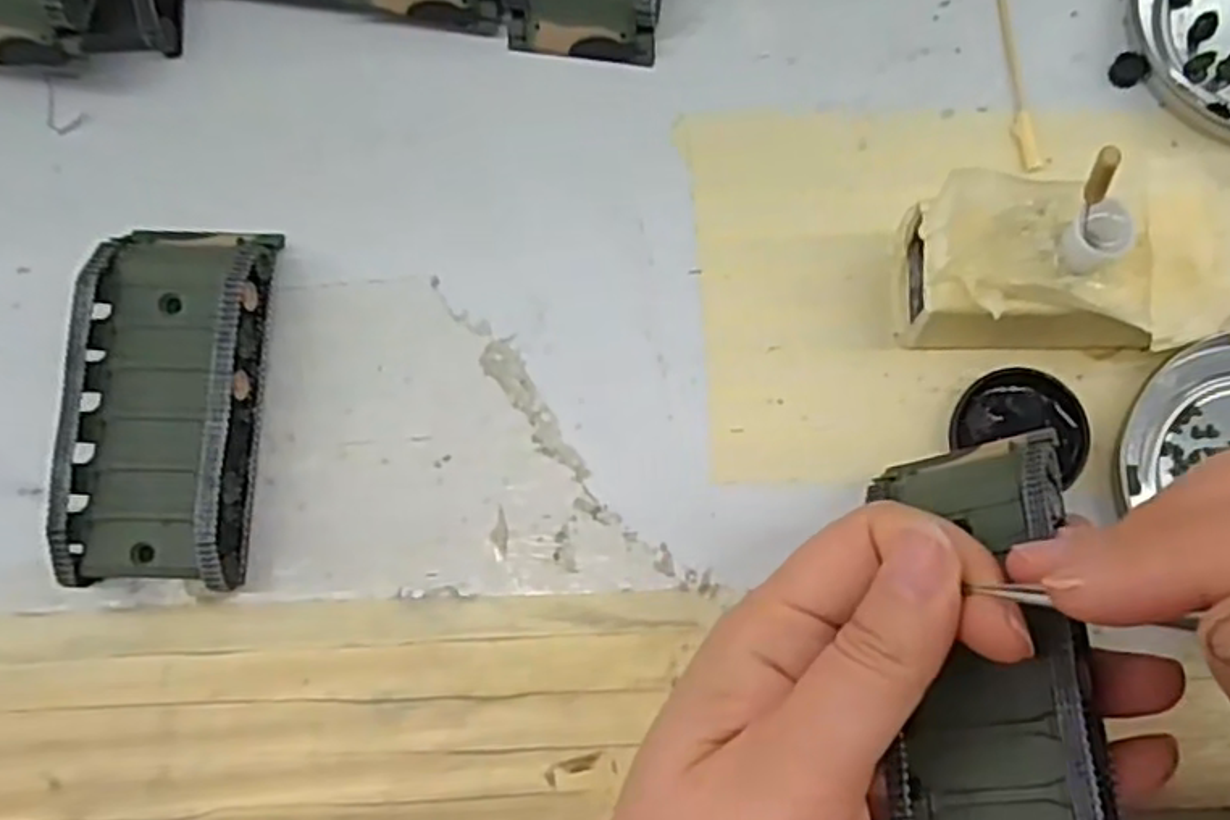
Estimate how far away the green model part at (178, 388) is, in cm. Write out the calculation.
Edge pixels: (181, 232), (142, 579)
True size ~ 9.2 cm
Size in pixels = sqrt((181 - 142)**2 + (579 - 232)**2) = 349 px
Focal length ~ 930 px
Distance = focal length * true size / size in pixels = 930 * 9.2 / 349 = 24.5 cm
